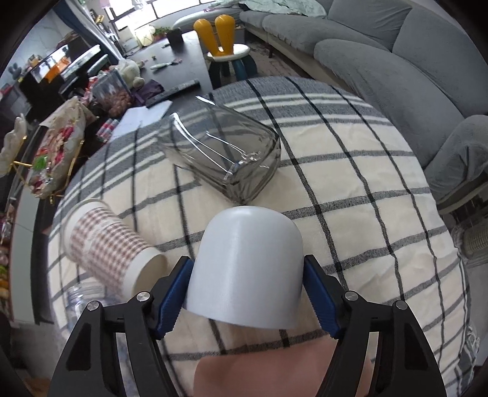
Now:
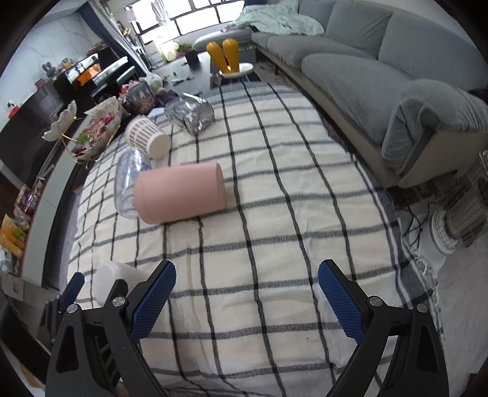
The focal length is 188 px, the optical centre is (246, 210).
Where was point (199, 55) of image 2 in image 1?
[183, 35]
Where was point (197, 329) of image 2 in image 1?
out of view
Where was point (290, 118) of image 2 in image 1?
[400, 178]
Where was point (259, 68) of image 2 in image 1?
[249, 50]
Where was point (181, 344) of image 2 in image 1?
out of view
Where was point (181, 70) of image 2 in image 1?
[162, 54]
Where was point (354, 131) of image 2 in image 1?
hidden
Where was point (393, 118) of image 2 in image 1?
[451, 152]
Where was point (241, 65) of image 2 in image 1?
[235, 46]
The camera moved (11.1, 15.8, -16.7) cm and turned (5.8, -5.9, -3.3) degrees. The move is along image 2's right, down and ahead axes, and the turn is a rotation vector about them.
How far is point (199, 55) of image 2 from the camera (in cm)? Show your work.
In image 1: (183, 35)
Lens distortion: too large to triangulate
Depth ≈ 106.5 cm
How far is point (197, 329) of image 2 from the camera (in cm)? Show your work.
In image 1: out of view, so can't triangulate
Depth ≈ 17.7 cm
